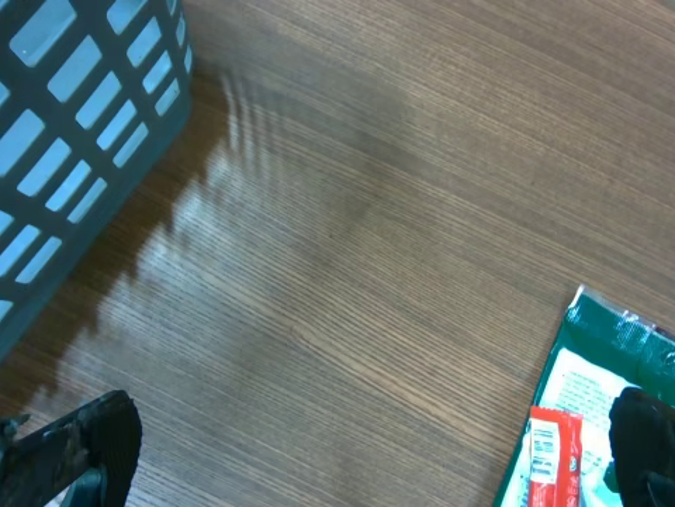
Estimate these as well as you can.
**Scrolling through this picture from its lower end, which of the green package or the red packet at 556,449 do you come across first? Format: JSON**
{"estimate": "the red packet"}

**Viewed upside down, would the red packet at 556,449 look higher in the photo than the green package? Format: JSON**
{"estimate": "yes"}

